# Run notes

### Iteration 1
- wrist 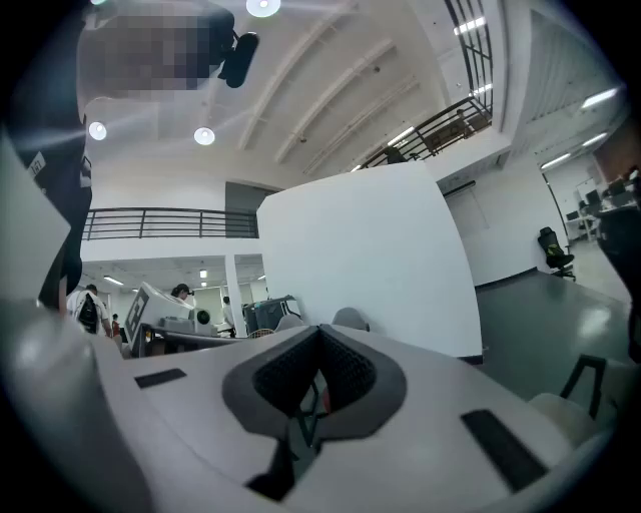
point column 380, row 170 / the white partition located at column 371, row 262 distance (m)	1.1

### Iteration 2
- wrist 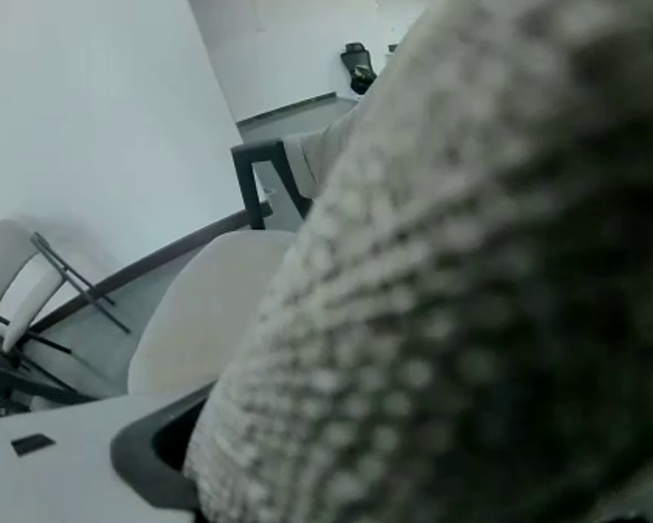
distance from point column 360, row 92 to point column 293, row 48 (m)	1.2
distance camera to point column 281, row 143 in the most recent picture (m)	0.3
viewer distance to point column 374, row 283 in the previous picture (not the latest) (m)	1.7
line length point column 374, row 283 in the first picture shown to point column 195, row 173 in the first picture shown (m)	5.4
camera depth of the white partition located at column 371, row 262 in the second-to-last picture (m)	1.7
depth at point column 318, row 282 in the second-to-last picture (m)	2.3
